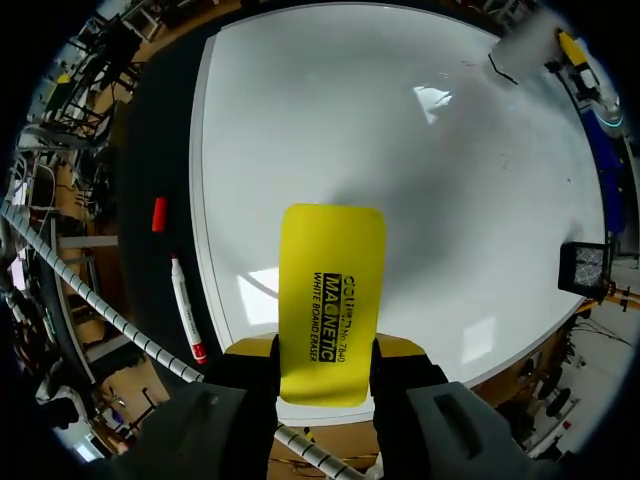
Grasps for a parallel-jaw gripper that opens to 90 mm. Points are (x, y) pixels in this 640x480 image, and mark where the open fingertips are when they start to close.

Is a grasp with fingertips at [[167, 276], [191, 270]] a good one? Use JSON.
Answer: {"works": false, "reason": "slips"}

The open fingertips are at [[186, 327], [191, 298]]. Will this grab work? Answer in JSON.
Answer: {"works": false, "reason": "too_narrow"}

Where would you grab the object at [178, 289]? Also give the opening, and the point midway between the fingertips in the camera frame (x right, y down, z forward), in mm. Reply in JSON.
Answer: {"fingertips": [[177, 313], [200, 313]], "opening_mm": 37, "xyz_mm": [-150, 75, 187]}

